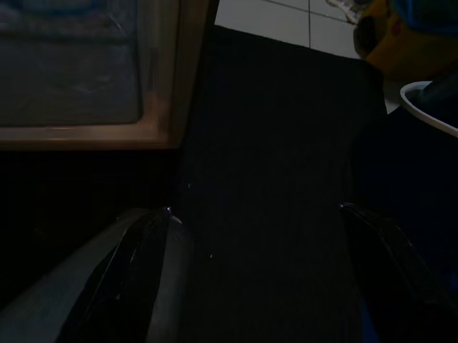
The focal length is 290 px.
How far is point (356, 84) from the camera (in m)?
0.514
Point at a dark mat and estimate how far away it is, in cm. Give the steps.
Position in the image: (273, 179)
Opposite edges: (176, 181), (342, 201)
Apparent span = √((342 - 176)² + (201 - 181)²) = 167 px
True span ≈ 24.9 cm
Depth = focal length · true span / apparent span = 290 · 24.9 / 167 = 43.2 cm
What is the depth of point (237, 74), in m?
0.448
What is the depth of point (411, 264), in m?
0.071
